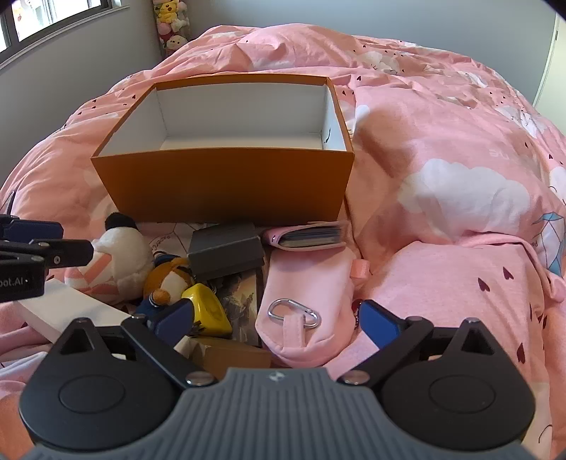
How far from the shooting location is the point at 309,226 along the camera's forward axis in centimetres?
25.3

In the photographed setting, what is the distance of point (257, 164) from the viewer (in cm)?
25.9

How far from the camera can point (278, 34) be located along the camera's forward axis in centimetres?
59.0

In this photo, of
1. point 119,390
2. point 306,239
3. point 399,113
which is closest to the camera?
point 119,390

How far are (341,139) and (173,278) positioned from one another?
233 mm

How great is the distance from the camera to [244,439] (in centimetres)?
3.7

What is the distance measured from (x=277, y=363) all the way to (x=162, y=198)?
22.9 cm

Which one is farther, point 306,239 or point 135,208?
point 135,208

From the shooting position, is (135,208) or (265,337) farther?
(135,208)

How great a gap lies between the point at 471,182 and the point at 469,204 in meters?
0.03

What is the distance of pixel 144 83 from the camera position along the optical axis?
0.56 metres

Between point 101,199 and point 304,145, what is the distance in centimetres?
32.8

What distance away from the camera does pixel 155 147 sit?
40.6 centimetres

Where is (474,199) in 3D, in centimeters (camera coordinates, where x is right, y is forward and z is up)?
(21.0, 22.4, 4.2)

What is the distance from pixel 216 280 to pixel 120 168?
0.558 feet

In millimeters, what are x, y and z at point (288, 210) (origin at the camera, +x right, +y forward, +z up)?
(14, 318, 34)

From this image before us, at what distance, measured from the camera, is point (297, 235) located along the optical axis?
0.25 metres

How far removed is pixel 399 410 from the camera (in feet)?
0.14

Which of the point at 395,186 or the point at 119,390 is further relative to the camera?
the point at 395,186

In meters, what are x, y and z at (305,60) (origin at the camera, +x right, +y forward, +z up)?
(0.076, 0.590, 0.475)

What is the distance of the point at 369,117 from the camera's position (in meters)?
0.38

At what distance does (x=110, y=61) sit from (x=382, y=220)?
5.930 feet

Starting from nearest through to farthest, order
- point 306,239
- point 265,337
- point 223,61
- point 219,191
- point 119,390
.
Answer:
point 119,390 < point 265,337 < point 306,239 < point 219,191 < point 223,61
